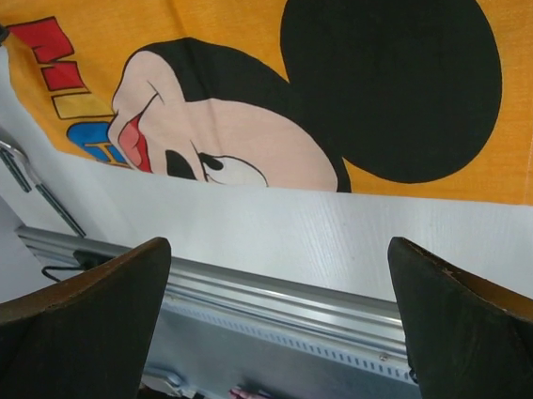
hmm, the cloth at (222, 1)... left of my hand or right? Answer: Left
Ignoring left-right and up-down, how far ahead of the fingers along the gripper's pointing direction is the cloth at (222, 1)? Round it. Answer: Approximately 18 centimeters
